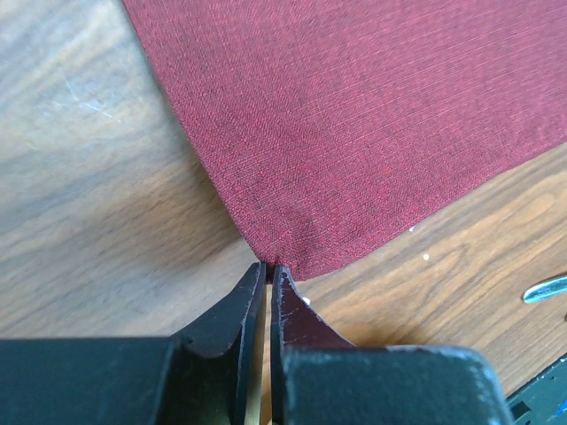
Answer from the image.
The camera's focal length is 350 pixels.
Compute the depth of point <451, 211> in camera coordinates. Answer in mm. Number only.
224
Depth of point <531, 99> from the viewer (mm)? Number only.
204
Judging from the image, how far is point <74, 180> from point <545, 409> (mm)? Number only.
441
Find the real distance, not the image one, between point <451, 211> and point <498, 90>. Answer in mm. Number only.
76
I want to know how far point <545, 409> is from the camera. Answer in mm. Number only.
335
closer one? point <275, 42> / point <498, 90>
point <275, 42>
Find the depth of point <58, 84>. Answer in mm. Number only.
137
